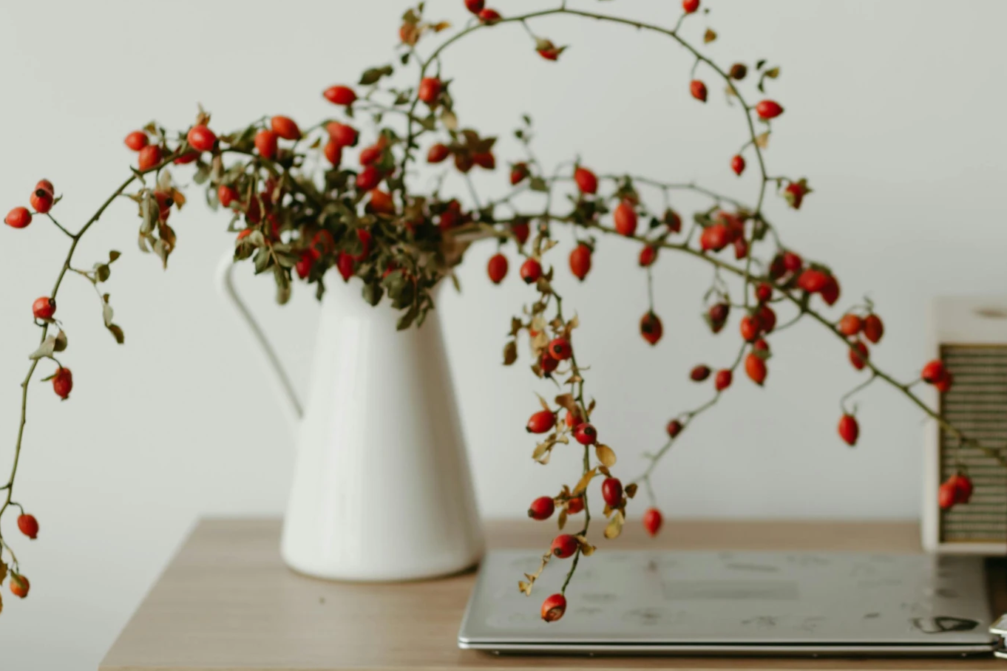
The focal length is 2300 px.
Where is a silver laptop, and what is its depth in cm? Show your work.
Location: (736, 601)
Endpoints: (465, 612), (986, 601)
Span in pixels = sqrt((986 - 465)**2 + (612 - 601)**2) = 521 px
Real span ~ 32.1 cm
Depth = focal length * real span / span in pixels = 2300 * 32.1 / 521 = 141.7 cm
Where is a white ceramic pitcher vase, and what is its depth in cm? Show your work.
Location: (375, 445)
Endpoints: (333, 278), (406, 577)
Span in pixels = sqrt((406 - 333)**2 + (577 - 278)**2) = 308 px
Real span ~ 19.8 cm
Depth = focal length * real span / span in pixels = 2300 * 19.8 / 308 = 147.9 cm
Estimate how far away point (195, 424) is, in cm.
168.8
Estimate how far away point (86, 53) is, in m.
1.651
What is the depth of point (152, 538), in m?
1.696
